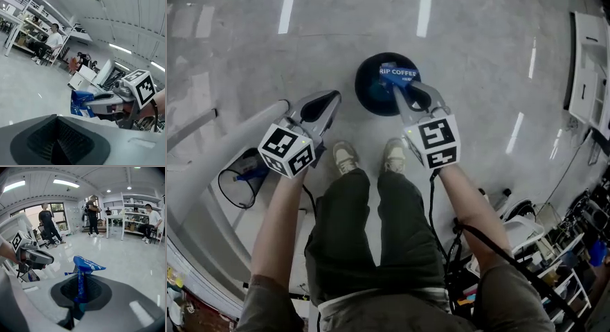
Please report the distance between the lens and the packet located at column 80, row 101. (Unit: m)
0.17 metres
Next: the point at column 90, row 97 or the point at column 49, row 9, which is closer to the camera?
the point at column 90, row 97
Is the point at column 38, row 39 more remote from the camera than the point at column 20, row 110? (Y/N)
Y
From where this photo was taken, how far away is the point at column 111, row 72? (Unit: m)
6.46 metres
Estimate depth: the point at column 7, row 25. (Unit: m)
2.34 metres
